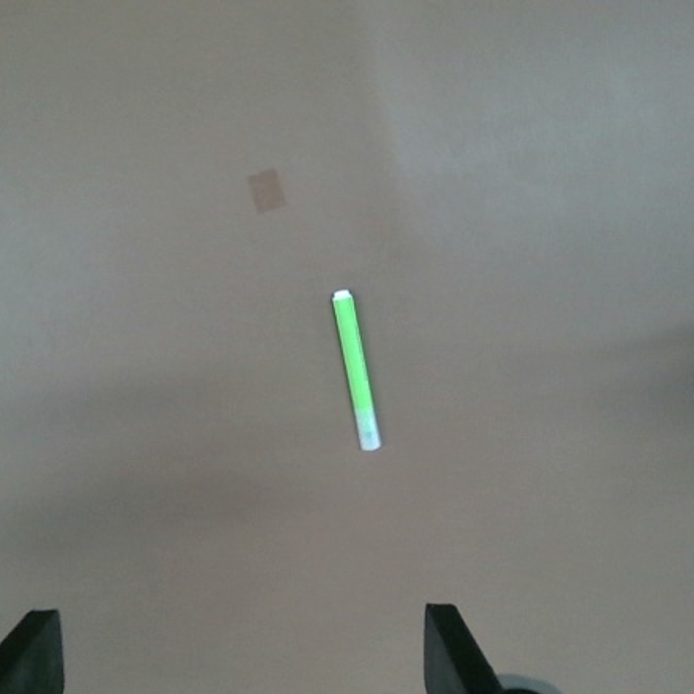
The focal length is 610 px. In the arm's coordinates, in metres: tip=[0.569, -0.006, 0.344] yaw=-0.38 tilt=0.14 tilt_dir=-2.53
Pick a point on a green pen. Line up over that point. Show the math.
Green pen: at (356, 369)
Where the gripper would land: (305, 374)
Error right in the image ~ 0.042 m
Error up in the image ~ 0.005 m
Image right, in the arm's axes = (cos(yaw), sin(yaw)) = (cos(-0.38), sin(-0.38)) = (0.929, -0.371)
Image up, in the arm's axes = (-sin(yaw), cos(yaw)) = (0.371, 0.929)
Move = error right * image right + error up * image up = 0.042 * (0.929, -0.371) + 0.005 * (0.371, 0.929) = (0.041, -0.011) m
Goal = tip + move = (0.569, -0.006) + (0.041, -0.011) = (0.610, -0.017) m
Length of the move = sqrt(0.041**2 + (-0.011)**2) = 0.042 m
Lined up before the move (within 0.02 m)? 0.042 >= 0.02, so no
